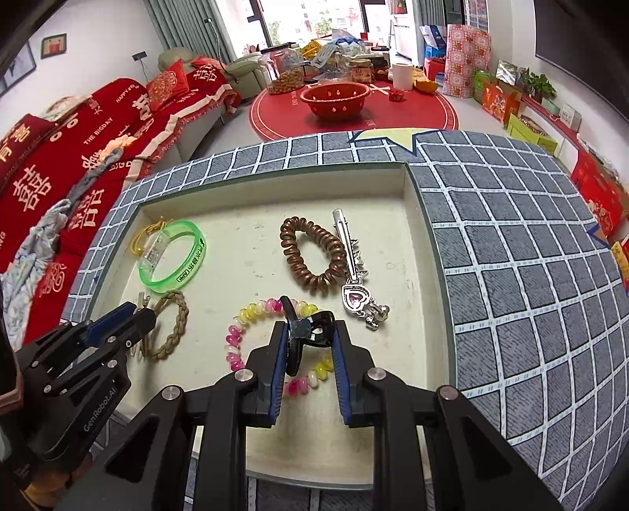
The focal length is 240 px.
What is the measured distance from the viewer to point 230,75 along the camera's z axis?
155.7cm

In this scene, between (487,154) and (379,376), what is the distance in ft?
0.983

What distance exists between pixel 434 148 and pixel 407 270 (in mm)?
177

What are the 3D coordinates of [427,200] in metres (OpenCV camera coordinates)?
(0.107, -0.061, 0.190)

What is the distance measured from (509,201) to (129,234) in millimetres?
409

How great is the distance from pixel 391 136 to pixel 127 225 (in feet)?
1.088

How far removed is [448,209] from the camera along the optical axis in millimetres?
181

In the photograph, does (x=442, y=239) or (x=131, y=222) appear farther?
(x=131, y=222)

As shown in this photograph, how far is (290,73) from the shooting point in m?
0.711

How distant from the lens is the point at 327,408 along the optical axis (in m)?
0.122

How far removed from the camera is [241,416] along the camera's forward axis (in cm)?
6.1

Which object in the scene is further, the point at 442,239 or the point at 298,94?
the point at 298,94

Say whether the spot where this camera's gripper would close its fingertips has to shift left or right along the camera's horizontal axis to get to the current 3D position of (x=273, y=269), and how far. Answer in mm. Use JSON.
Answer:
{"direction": "left", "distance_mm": 27}

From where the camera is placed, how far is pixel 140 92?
124.6 centimetres

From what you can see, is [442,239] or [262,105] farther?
[262,105]

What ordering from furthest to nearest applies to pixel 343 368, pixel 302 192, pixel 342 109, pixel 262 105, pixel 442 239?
pixel 262 105 → pixel 342 109 → pixel 302 192 → pixel 442 239 → pixel 343 368

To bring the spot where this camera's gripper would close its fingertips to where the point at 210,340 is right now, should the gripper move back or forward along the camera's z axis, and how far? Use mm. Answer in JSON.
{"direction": "forward", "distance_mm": 29}

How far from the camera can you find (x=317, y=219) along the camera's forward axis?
19.7 cm

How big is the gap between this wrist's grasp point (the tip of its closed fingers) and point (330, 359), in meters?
0.020

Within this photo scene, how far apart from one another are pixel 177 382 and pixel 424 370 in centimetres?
16.8

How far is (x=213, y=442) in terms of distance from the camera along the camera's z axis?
0.046 m

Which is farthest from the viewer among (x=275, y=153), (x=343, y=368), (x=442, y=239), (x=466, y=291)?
(x=275, y=153)

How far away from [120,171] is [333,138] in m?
1.014

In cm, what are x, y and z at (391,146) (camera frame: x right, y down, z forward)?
(9.8, -14.3, 24.5)

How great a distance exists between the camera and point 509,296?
0.428 feet

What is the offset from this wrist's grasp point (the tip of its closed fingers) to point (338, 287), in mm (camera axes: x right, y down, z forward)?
(19, -24, 32)

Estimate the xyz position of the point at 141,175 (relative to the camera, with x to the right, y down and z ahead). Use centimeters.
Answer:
(-73.8, -41.4, 82.8)
